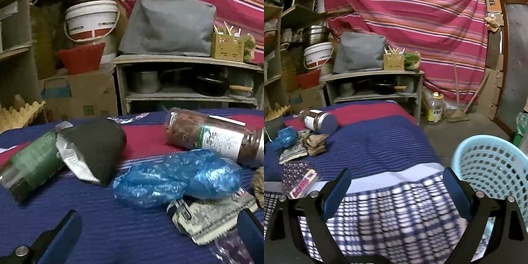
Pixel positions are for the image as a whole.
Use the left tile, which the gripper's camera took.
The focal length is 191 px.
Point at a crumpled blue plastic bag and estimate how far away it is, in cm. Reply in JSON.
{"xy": [177, 178], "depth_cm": 18.2}
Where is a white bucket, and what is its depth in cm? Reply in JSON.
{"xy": [91, 21], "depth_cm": 74.4}
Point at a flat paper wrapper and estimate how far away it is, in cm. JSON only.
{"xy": [211, 218], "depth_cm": 17.4}
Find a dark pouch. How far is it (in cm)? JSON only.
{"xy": [100, 148], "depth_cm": 22.0}
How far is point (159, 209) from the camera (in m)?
0.200
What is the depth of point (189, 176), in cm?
17.6
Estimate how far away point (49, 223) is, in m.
0.180
